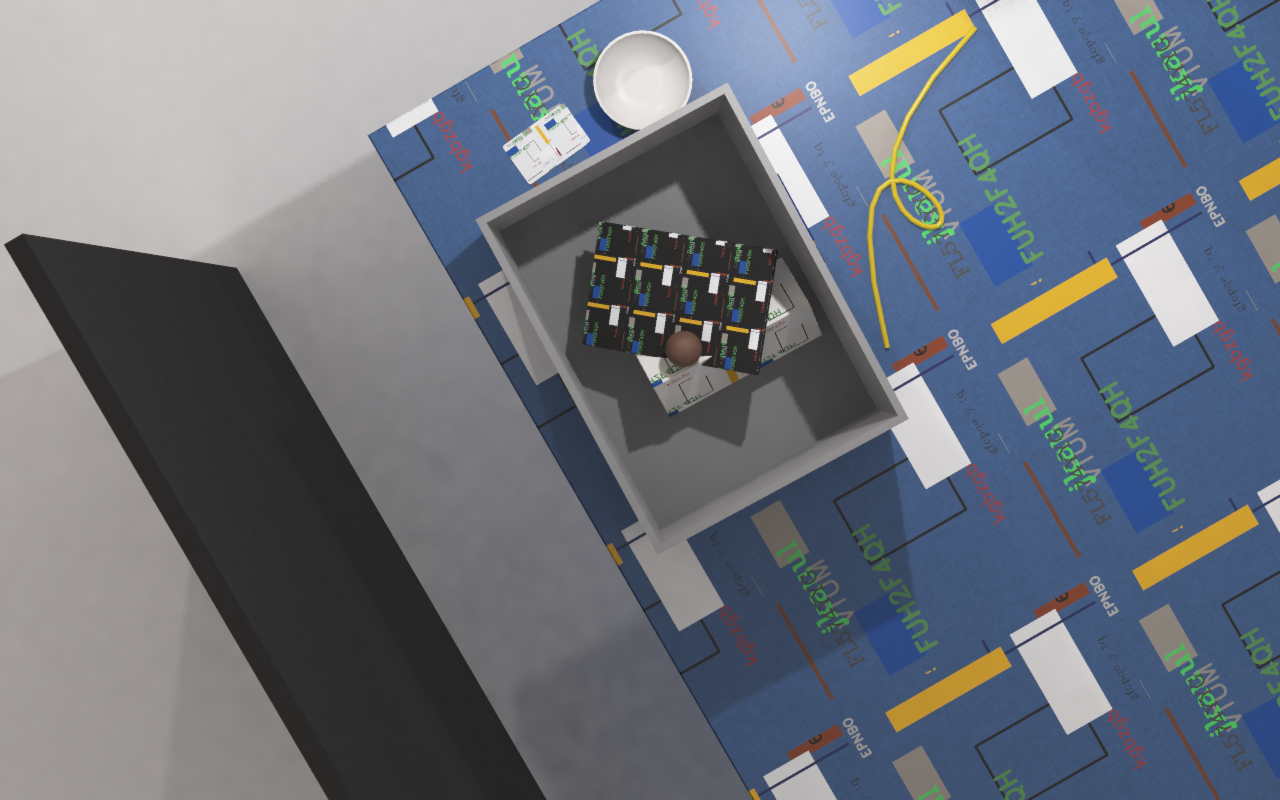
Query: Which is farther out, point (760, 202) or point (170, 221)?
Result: Point (170, 221)
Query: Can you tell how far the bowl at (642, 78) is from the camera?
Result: 2.70m
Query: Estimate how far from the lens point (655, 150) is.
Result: 2.71m
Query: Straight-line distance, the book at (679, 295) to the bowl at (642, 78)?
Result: 0.27m
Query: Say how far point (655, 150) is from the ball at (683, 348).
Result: 0.26m
